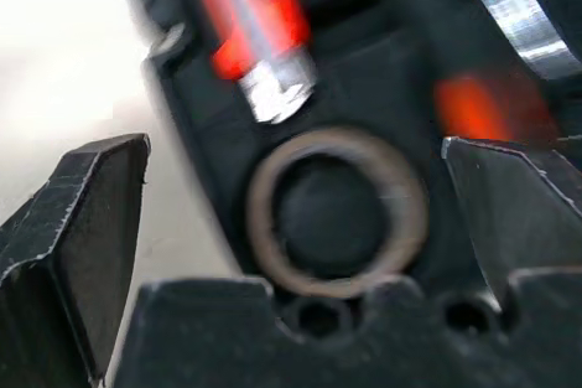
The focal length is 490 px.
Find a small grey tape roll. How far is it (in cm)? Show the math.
Pixel: (336, 210)
Endpoints: (247, 213), (427, 213)
Span in the image = 427 - 247 = 180 px
Real span ≈ 5.0 cm
Depth = focal length · real span / span in the image = 490 · 5.0 / 180 = 13.6 cm
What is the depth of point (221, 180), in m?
0.144
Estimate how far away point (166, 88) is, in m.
0.151
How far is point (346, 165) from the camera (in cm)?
14.2
